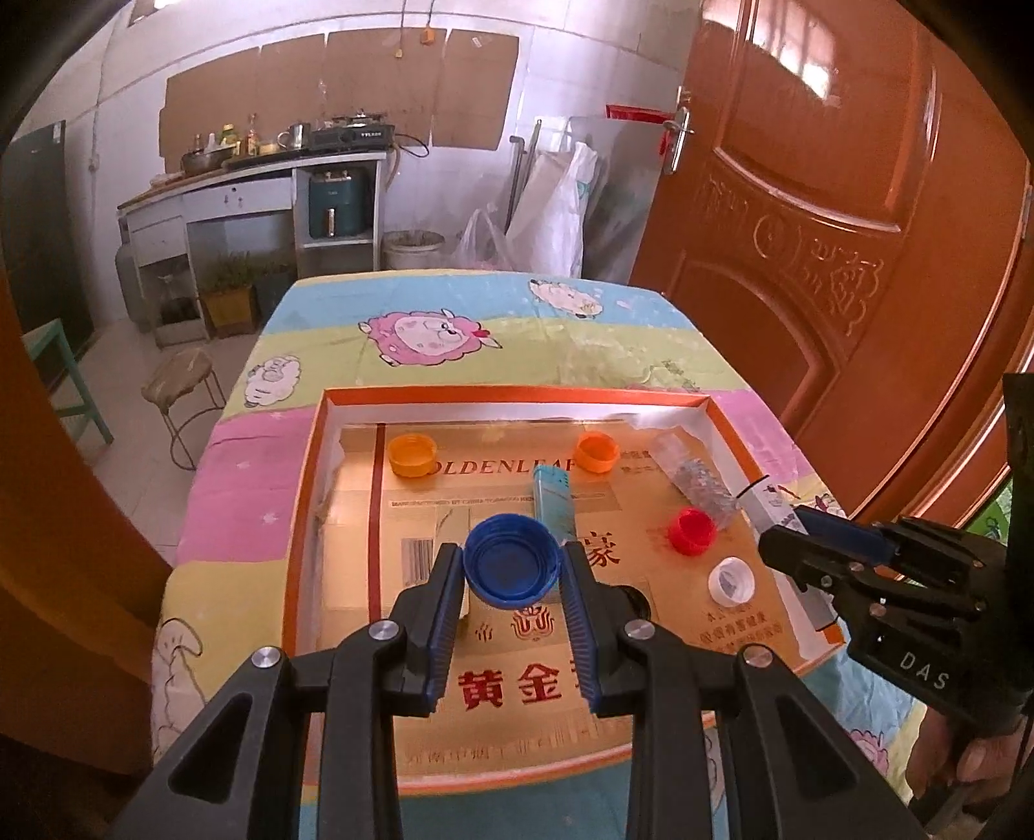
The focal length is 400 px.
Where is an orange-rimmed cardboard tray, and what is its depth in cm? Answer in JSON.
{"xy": [511, 718], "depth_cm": 15.3}
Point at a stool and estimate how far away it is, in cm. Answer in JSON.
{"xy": [188, 369], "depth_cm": 82.6}
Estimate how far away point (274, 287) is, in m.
1.34
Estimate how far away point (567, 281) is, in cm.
52.2
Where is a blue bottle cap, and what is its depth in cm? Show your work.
Pixel: (511, 555)
Endpoints: (512, 514), (512, 609)
Size in the image = 609 - 514 = 95 px
Actual size ≈ 3.0 cm
Depth = focal length * actual size / size in the image = 400 * 3.0 / 95 = 12.6 cm
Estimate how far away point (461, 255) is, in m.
1.12
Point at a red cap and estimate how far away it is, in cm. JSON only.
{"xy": [691, 532], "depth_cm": 23.1}
